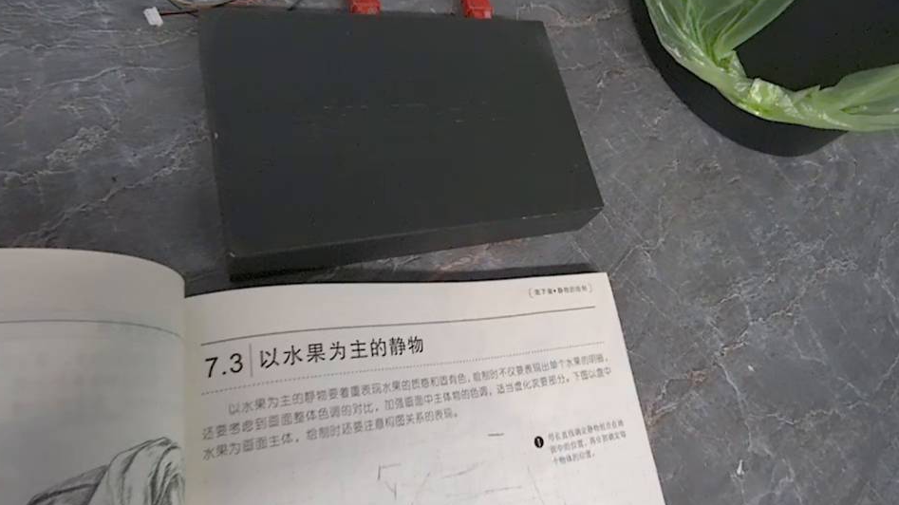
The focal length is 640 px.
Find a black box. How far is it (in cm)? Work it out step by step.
Position in the image: (394, 125)
Endpoints: (212, 145), (567, 99)
Size in the image = √((567 − 212)² + (145 − 99)²) = 358 px
Actual size ≈ 15.9 cm
Depth = focal length × actual size ÷ size in the image = 640 × 15.9 ÷ 358 = 28.4 cm
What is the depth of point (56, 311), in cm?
18.4
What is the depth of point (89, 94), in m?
0.25
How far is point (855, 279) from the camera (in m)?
0.39
